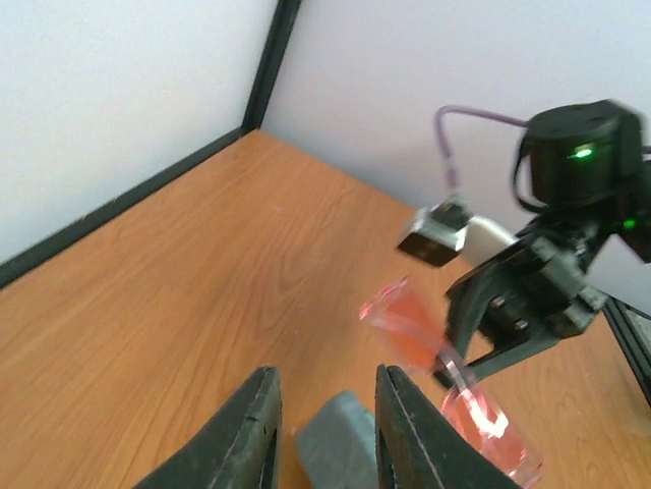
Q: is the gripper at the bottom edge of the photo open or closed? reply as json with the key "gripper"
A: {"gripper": "open"}
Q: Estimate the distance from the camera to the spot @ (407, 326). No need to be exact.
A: 0.27 m
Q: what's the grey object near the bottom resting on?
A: the wooden surface
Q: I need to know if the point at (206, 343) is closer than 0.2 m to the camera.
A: No
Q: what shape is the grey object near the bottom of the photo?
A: it's a chunky block shape with softened edges.
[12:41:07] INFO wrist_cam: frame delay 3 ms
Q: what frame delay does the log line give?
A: 3 ms
